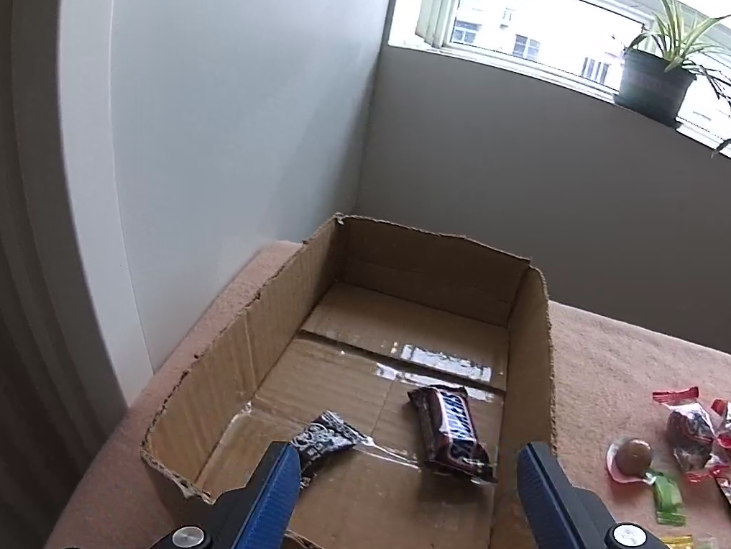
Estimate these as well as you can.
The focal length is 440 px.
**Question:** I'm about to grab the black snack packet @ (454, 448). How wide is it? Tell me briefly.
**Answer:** It's about 1.1 in across.

